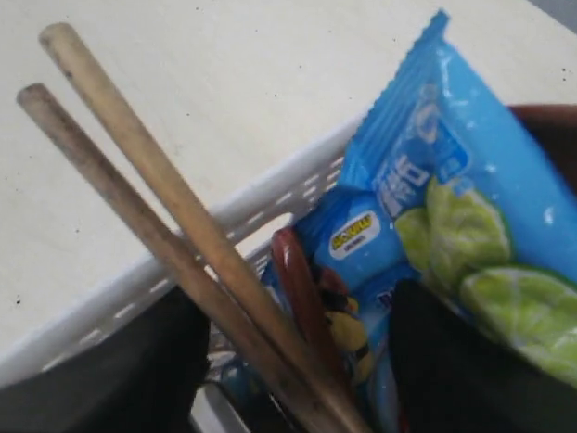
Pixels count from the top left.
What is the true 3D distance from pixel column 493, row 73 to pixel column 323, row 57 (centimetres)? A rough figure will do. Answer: 8 centimetres
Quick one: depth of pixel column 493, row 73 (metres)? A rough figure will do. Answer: 0.22 metres
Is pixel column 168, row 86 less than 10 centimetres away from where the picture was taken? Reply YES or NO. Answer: NO
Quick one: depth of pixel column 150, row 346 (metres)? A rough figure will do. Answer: 0.08 metres
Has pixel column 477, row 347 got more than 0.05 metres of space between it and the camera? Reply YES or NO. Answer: YES
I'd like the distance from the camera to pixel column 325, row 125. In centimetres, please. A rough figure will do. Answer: 21 centimetres
